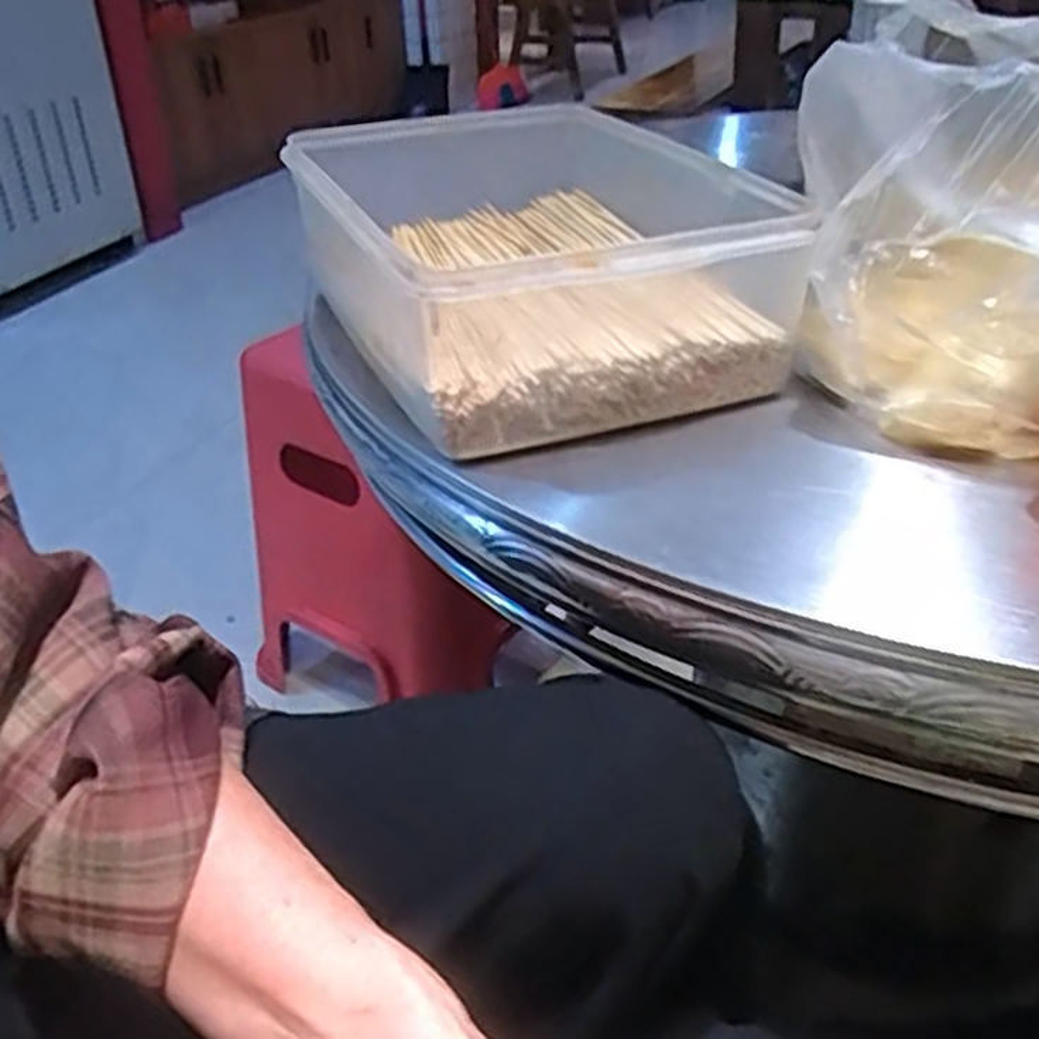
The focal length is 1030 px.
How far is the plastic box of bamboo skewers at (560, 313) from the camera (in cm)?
53.2
